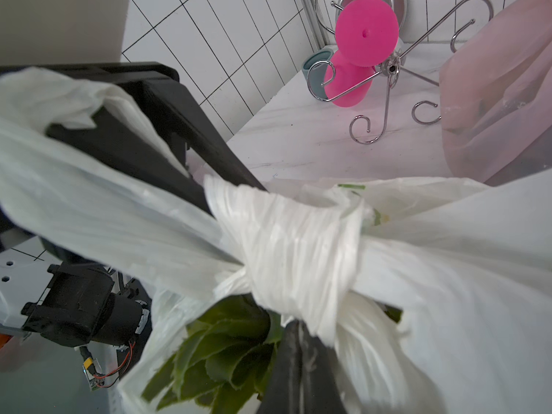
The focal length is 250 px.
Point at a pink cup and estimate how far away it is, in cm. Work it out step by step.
Position in the image: (367, 21)
Endpoints: (344, 8), (390, 54)
Span in pixels = √((390 − 344)² + (54 − 8)²) = 65 px
True span ≈ 7.7 cm
Depth = focal length × true span ÷ span in pixels = 250 × 7.7 ÷ 65 = 29.6 cm
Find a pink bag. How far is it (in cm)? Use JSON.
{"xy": [550, 87], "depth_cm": 17.5}
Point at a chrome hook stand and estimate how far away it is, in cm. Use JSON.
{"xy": [389, 68], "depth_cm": 32.8}
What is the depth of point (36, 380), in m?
0.440
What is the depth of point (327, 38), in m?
0.755
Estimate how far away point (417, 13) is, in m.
0.527
